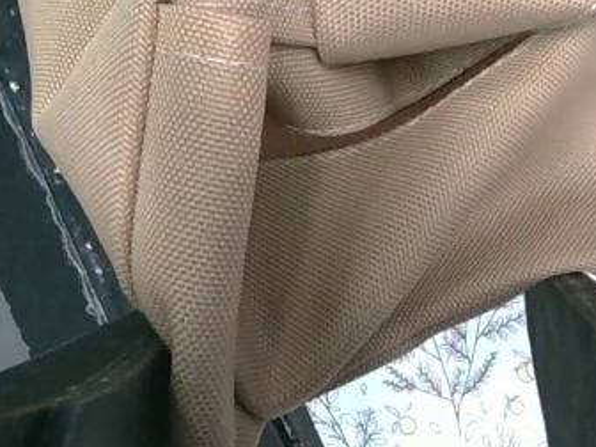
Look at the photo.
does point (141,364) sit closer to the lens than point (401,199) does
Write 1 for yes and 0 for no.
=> 1
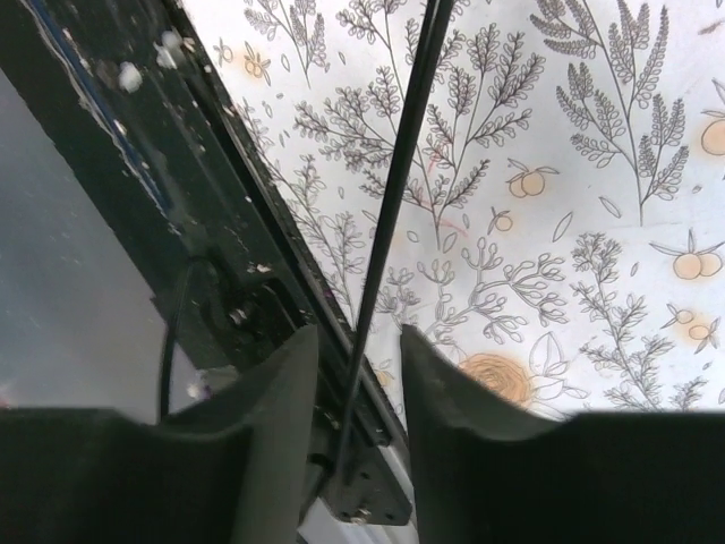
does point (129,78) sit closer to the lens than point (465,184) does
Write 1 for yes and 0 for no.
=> 0
